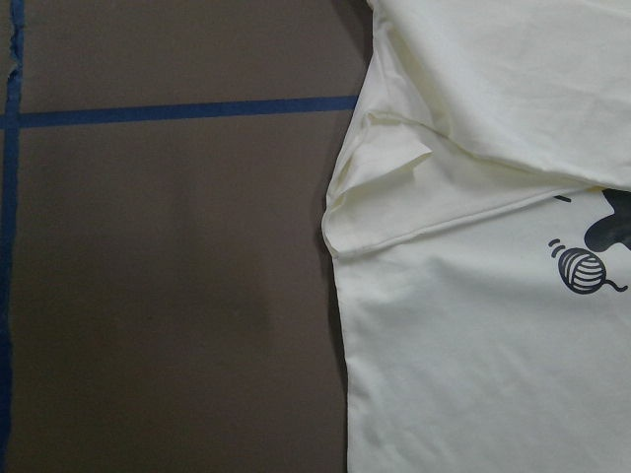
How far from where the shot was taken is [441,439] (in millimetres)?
277

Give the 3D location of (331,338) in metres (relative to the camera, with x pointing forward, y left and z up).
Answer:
(0.287, -0.010, -0.062)

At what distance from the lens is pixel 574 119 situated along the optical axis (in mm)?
313

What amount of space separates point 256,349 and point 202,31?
0.720 feet

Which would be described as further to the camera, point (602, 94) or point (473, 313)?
point (602, 94)

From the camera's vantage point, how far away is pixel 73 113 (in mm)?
304

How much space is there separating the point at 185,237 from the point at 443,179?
0.172 m

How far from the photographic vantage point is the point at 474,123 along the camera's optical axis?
12.18 inches

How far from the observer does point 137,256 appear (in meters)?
0.290

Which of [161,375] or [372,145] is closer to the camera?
[161,375]

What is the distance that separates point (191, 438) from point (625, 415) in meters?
0.263

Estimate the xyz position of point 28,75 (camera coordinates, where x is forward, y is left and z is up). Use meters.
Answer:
(0.307, 0.194, 0.110)

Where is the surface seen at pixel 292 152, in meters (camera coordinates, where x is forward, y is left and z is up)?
(0.306, 0.016, 0.058)

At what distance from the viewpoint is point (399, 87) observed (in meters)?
0.314

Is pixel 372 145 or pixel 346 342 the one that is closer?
pixel 346 342

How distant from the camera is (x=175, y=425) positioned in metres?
0.274

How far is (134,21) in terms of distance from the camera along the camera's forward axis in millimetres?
317

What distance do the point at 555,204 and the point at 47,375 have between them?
0.339 meters

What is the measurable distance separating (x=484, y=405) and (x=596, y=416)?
6.8 cm

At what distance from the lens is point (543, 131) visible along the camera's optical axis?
0.311 metres

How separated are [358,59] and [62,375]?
0.920 ft
